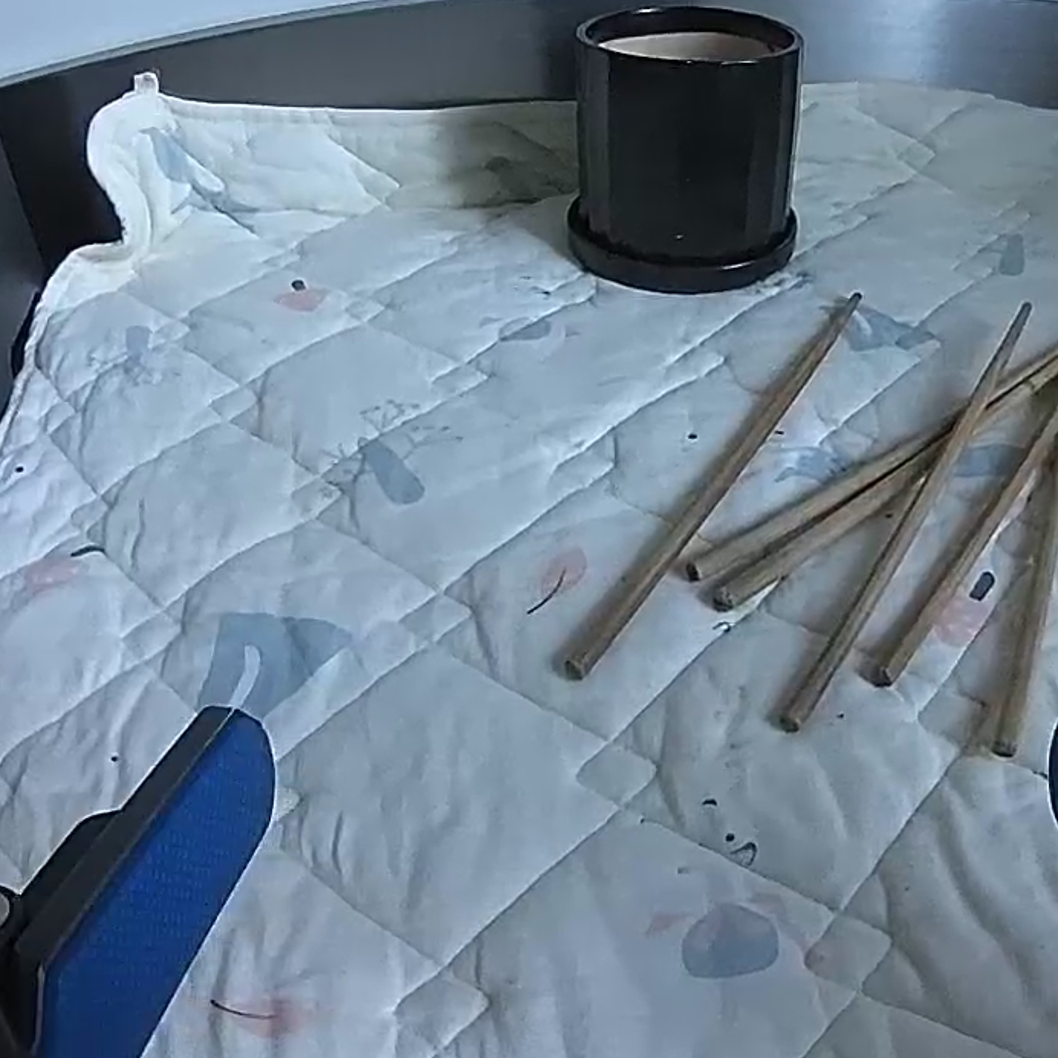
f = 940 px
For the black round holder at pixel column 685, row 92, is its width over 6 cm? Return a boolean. True
